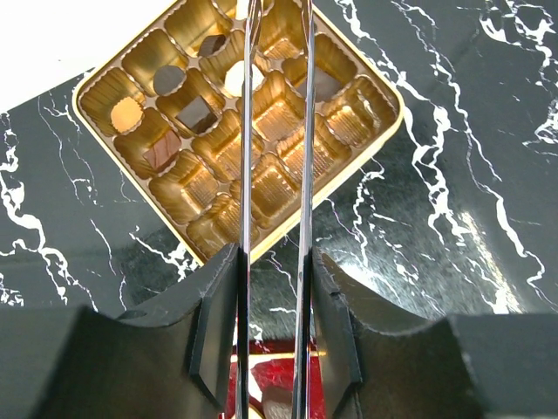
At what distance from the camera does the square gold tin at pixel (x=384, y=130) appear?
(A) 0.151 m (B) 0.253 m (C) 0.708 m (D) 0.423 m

(B) 0.253 m

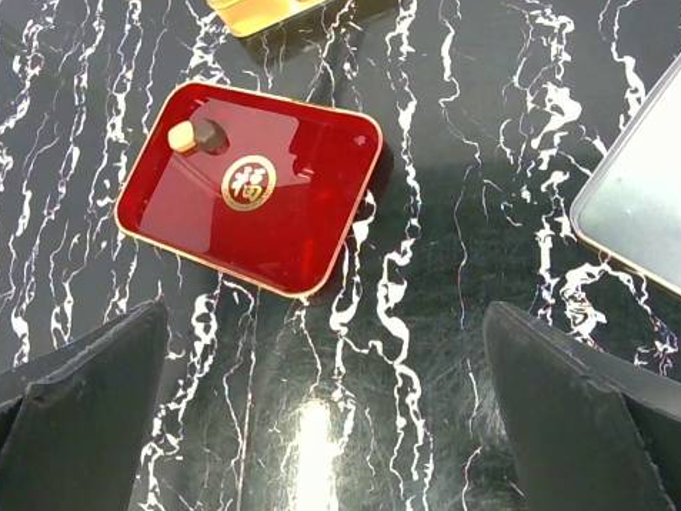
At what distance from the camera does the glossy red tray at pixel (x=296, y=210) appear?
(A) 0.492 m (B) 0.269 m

(A) 0.492 m

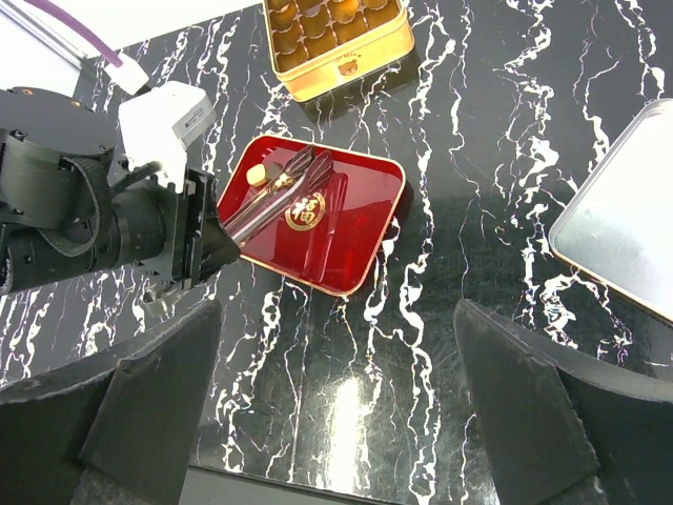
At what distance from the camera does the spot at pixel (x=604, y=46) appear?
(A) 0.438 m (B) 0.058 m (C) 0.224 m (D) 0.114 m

(A) 0.438 m

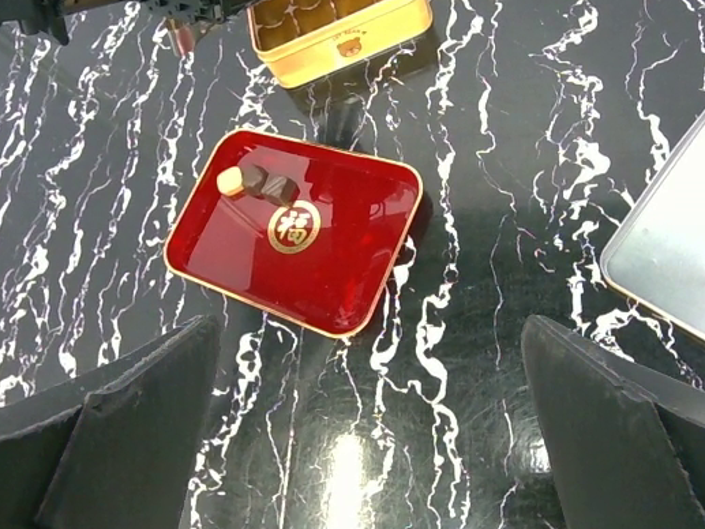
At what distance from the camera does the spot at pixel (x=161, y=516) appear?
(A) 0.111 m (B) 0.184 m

(A) 0.111 m

